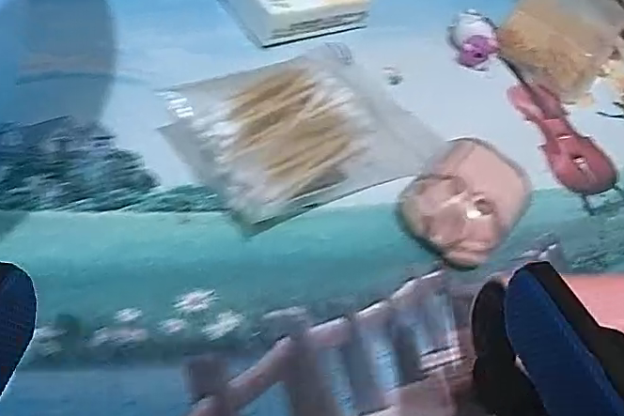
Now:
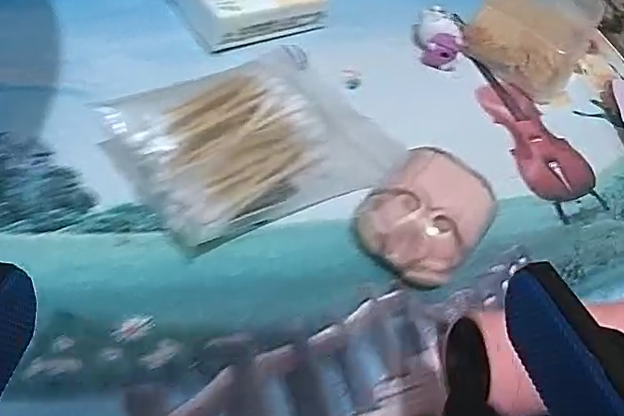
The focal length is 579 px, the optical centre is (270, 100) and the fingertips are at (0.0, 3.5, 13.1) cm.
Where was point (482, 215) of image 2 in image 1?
[517, 203]
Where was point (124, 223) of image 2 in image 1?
[185, 203]
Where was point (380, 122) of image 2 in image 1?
[420, 116]
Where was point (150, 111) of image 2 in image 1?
[211, 98]
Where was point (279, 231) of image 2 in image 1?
[330, 214]
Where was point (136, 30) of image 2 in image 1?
[188, 25]
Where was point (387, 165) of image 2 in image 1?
[428, 156]
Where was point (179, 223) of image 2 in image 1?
[241, 202]
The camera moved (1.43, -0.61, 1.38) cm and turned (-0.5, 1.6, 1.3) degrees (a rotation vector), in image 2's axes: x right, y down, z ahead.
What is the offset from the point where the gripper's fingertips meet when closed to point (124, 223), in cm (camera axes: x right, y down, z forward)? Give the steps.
In image 1: (185, 203)
Lens distortion: too large to triangulate
Depth ≈ 19.0 cm
Right of the camera ≈ -5.0 cm
Down from the camera ≈ 4.2 cm
Offset = (right, down, depth) - fingertips = (-5.0, 4.2, 19.0) - (0.0, 3.5, 13.1) = (-5.0, 0.7, 5.9) cm
Between the fingers? no
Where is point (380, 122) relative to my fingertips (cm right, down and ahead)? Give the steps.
In image 1: (420, 116)
Lens distortion: too large to triangulate
Depth ≈ 24.7 cm
Right of the camera = (x - centre x) * depth / focal length = (380 - 270) * 24.7 / 579 = 4.7 cm
Down from the camera = (y - centre y) * depth / focal length = (122 - 100) * 24.7 / 579 = 0.9 cm
Offset = (right, down, depth) - fingertips = (4.7, 0.9, 24.7) - (0.0, 3.5, 13.1) = (4.7, -2.6, 11.6) cm
Between the fingers? no
